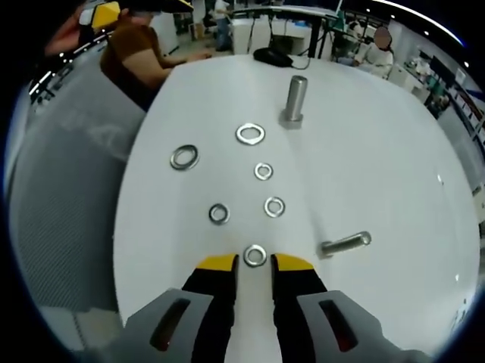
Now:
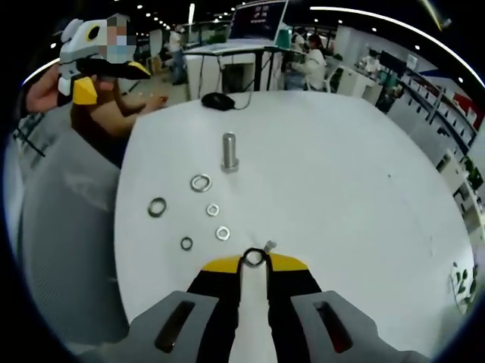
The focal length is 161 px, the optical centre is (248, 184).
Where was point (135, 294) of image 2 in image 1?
[131, 271]
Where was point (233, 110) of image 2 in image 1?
[291, 69]
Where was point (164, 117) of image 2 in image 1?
[208, 66]
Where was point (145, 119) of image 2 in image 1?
[185, 66]
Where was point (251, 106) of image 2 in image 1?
[311, 69]
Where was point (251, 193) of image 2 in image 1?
[315, 159]
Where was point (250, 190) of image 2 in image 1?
[315, 155]
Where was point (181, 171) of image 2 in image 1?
[224, 117]
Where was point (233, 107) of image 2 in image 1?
[291, 66]
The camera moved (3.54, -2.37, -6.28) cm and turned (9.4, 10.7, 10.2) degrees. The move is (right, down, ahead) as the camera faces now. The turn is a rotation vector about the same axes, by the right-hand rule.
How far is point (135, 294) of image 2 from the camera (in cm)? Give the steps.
Same point in image 1: (131, 271)
Lens distortion: too large to triangulate
Estimated depth ≈ 13.6 cm
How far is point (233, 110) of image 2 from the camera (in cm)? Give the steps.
Same point in image 1: (291, 69)
Lens distortion: too large to triangulate
Estimated depth ≈ 41.4 cm
